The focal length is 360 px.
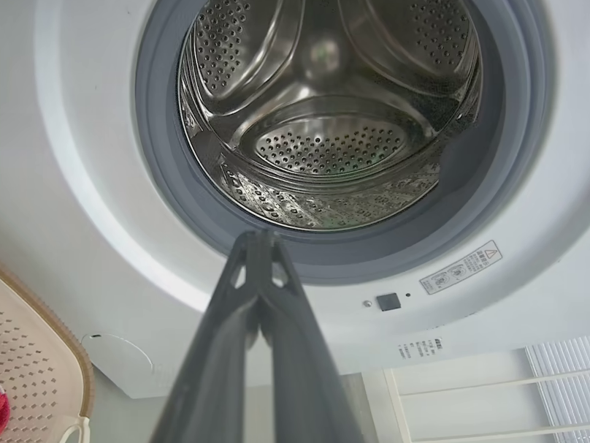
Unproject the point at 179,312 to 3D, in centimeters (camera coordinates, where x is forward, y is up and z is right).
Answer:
(42.8, -11.2, -14.1)

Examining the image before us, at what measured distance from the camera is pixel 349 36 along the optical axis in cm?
60.5

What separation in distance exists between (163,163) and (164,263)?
0.13 m

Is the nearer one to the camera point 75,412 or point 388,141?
point 75,412

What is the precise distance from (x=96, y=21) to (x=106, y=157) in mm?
122

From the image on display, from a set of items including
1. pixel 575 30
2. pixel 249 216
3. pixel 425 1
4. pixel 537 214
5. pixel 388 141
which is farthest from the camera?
pixel 388 141

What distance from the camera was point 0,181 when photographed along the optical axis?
34.4 centimetres

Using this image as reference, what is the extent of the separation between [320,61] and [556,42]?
42.9 centimetres

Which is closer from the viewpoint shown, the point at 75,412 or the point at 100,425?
the point at 75,412

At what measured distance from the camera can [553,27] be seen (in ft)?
0.83

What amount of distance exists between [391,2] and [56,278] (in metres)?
0.63

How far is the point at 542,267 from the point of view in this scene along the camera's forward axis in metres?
0.35

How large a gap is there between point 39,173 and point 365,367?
427 mm

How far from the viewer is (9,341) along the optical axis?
376 mm

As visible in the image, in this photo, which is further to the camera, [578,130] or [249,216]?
[249,216]

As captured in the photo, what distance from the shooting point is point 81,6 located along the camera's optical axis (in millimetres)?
265

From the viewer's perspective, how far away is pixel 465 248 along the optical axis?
1.200ft

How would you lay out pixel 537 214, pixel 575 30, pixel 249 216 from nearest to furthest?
pixel 575 30 < pixel 537 214 < pixel 249 216

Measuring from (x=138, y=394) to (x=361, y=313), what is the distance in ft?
1.33

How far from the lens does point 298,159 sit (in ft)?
2.44

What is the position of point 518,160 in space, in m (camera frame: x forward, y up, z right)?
(0.309, 0.051, 0.185)

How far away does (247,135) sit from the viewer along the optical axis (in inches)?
28.37

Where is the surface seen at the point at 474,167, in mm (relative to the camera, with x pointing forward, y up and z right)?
(339, 49, 163)
